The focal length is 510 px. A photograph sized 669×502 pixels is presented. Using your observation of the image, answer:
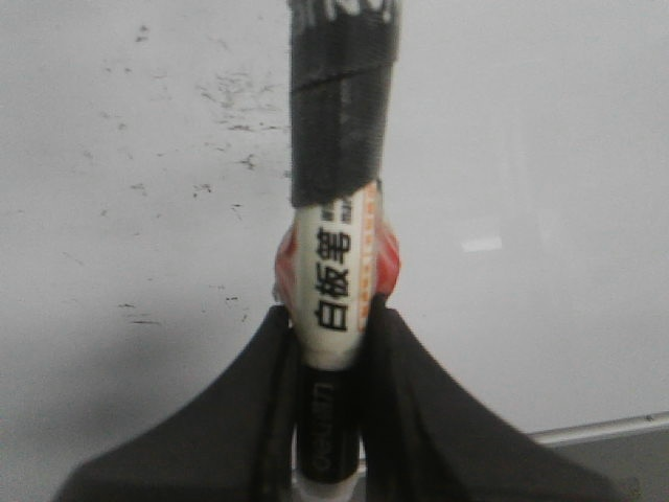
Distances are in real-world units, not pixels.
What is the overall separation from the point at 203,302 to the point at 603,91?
22.1 cm

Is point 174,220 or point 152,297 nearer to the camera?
point 174,220

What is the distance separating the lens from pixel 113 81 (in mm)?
207

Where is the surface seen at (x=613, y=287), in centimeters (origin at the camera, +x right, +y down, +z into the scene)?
(16.3, 3.5, 30.3)

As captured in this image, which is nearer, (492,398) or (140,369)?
(140,369)

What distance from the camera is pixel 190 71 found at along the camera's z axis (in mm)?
209

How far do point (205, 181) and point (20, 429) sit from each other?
0.647ft

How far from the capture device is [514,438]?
6.9 cm

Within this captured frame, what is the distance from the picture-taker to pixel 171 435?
0.065 metres

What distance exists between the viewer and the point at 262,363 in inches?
3.51

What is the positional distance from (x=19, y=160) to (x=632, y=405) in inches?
15.79

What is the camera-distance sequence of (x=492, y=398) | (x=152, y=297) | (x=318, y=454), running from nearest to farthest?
1. (x=318, y=454)
2. (x=152, y=297)
3. (x=492, y=398)

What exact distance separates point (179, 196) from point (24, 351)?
126 mm

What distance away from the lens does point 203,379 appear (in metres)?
0.296

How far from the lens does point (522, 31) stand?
0.725 feet

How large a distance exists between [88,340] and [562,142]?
0.262 metres

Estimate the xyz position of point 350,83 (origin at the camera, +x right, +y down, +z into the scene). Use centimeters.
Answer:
(0.2, -2.3, 8.1)

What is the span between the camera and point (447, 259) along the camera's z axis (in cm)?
27.8

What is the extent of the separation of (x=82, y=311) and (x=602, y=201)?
0.274 metres

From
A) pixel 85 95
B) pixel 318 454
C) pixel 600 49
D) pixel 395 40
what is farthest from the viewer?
pixel 600 49

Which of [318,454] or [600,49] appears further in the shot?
[600,49]

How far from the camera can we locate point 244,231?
249 millimetres

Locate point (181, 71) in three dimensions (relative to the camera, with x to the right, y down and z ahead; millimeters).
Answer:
(-62, -63, 209)
